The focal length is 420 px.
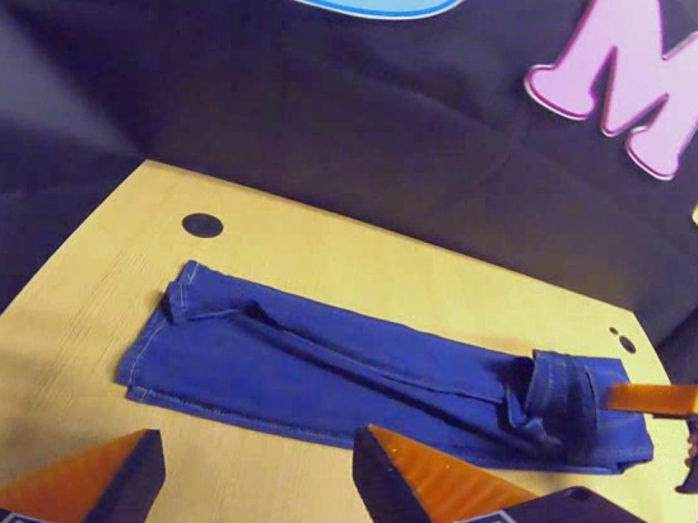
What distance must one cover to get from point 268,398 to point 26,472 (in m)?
0.204

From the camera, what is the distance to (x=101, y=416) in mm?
240

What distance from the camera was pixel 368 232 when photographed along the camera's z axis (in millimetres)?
595

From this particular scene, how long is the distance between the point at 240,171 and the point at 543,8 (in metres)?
0.455

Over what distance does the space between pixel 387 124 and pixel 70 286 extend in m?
0.396

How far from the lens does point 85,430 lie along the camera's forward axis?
0.225 m

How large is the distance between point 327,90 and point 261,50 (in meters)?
0.089

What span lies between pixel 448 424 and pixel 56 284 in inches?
16.02

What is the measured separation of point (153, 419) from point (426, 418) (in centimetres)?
24.0

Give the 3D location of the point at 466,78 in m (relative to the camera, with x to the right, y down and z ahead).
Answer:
(0.135, -0.216, 0.383)

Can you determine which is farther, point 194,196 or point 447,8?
point 194,196

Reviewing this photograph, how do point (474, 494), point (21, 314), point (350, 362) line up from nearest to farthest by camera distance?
point (474, 494)
point (21, 314)
point (350, 362)

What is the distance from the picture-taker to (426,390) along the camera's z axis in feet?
1.250

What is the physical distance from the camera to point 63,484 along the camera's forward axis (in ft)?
0.261

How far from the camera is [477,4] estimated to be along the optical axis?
1.031ft

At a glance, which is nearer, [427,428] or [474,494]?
[474,494]

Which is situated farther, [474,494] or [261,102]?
[261,102]

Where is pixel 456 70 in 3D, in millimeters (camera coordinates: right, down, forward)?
(124, -222, 377)

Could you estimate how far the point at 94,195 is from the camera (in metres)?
0.502

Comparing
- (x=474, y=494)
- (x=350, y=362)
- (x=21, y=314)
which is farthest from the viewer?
(x=350, y=362)

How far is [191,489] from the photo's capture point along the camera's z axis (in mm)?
227

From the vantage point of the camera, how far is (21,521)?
5.3cm

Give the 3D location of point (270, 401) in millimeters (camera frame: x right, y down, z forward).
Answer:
(-60, 132, 314)
